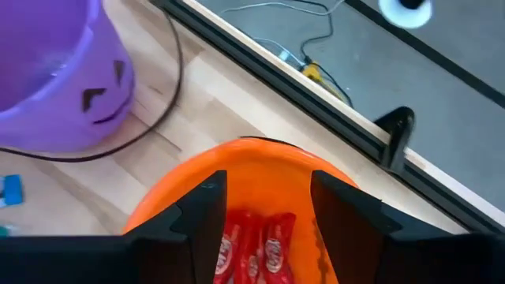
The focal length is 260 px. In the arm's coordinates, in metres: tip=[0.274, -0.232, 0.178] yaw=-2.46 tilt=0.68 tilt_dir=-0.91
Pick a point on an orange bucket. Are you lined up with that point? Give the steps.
Orange bucket: at (260, 170)
Going straight down, the gripper lands at: (259, 207)
Offset right in the picture: about -0.002 m
Offset up in the picture: about 0.021 m
Picture right, in the arm's axes = (cos(yaw), sin(yaw)) = (cos(-2.46), sin(-2.46)) = (-0.777, -0.630)
Picture up, in the arm's axes = (-sin(yaw), cos(yaw)) = (0.630, -0.777)
Move = offset right * picture right + offset up * picture up = -0.002 * (-0.777, -0.630) + 0.021 * (0.630, -0.777) = (0.015, -0.015) m
New position = tip + move = (0.274, -0.232) + (0.015, -0.015) = (0.289, -0.247) m
Length of the move = sqrt(0.015^2 + (-0.015)^2) = 0.021 m
Lined up (within 0.02 m)? 0.021 >= 0.02, so no
